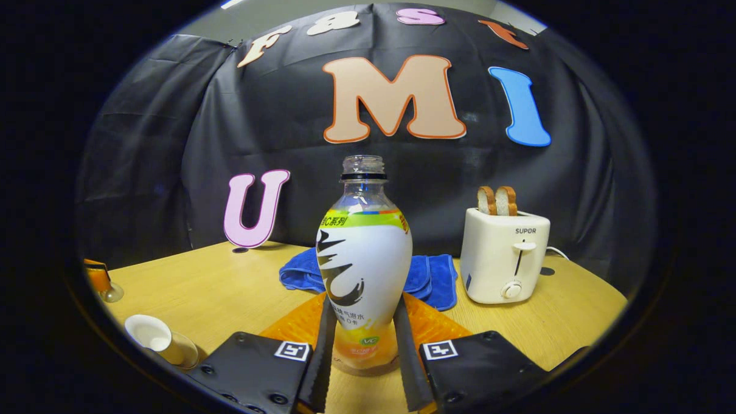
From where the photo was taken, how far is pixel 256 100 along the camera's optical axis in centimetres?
56.2

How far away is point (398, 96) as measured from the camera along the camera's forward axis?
403 millimetres

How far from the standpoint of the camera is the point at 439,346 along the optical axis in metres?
0.060

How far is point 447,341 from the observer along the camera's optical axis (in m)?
0.063

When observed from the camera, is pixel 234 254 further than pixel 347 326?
Yes

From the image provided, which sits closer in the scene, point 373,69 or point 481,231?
point 481,231

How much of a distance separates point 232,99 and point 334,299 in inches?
38.99

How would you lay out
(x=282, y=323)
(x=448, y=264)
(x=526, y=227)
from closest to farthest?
(x=282, y=323), (x=526, y=227), (x=448, y=264)

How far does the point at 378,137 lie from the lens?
438 millimetres

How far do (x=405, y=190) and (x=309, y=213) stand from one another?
275mm

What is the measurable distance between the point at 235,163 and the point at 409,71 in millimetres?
716

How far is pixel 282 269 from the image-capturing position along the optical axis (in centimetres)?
33.1

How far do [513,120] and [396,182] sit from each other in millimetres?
367

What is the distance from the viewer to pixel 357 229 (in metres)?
0.100

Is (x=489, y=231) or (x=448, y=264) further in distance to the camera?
(x=448, y=264)

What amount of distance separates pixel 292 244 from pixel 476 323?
550 millimetres

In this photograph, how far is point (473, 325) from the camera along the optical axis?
18.5 centimetres

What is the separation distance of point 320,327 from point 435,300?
9.48 inches

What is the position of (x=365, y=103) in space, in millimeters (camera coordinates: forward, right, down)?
(425, -5, -292)

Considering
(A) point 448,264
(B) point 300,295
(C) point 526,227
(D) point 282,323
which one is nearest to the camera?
(D) point 282,323

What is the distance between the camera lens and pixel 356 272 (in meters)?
0.095

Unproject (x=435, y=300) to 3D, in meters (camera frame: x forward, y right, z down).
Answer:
(0.263, 0.107, 0.167)

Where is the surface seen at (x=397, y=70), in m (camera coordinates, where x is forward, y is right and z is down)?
(0.397, 0.079, -0.415)
